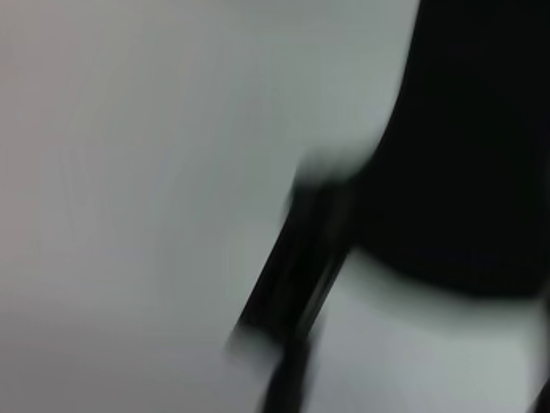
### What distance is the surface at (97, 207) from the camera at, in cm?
Depth: 37 centimeters.

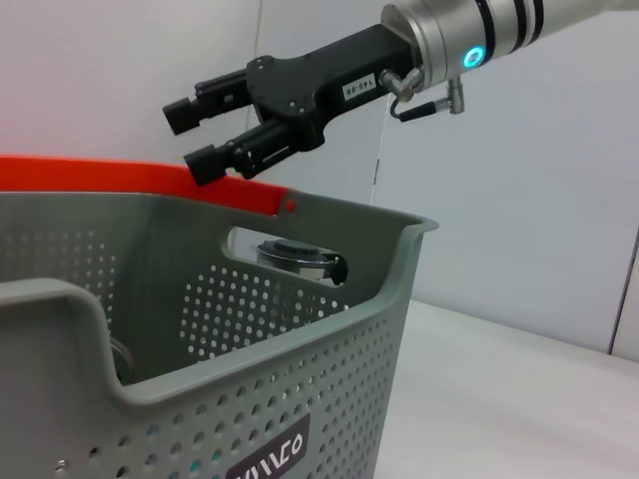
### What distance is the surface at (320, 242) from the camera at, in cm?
Depth: 43 centimeters.

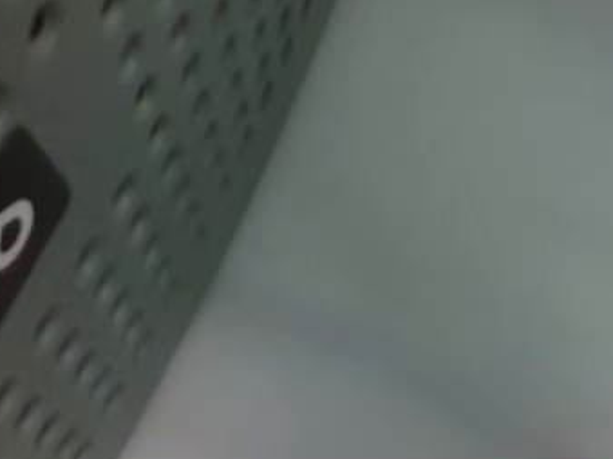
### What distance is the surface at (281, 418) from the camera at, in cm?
Depth: 22 centimeters.

